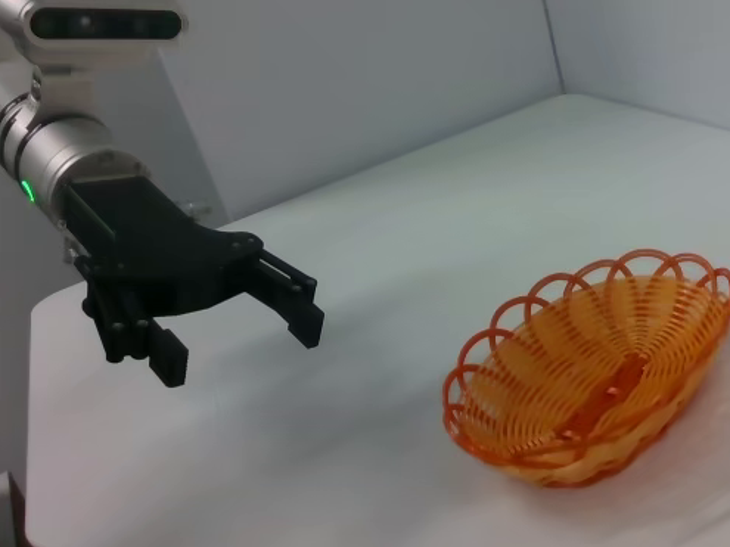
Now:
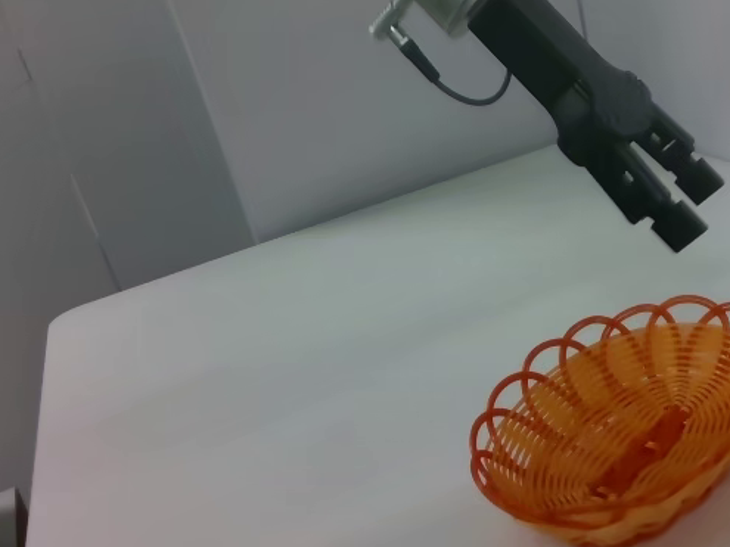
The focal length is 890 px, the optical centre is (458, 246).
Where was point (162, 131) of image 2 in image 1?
[132, 115]
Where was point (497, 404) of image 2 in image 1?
[467, 361]
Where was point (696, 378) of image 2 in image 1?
[654, 326]
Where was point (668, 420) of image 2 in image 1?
[628, 367]
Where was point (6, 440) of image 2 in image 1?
out of view
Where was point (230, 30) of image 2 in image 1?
[193, 11]
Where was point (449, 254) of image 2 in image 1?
[420, 222]
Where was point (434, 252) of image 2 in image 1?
[406, 221]
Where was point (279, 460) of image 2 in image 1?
[265, 425]
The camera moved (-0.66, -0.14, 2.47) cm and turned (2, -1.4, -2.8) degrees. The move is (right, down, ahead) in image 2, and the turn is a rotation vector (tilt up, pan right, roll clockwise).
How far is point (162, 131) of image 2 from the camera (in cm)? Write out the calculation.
In image 1: (132, 115)
Lens distortion: small
Corrected for the turn = (132, 115) rotated by (-2, 1.4, 2.8) degrees = (164, 133)
Shift in x = 164 - 162 = 2 px, too small to triangulate
Depth by eye ≈ 114.7 cm
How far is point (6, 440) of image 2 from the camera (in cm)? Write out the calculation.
In image 1: out of view, so can't triangulate
Depth by eye ≈ 119.9 cm
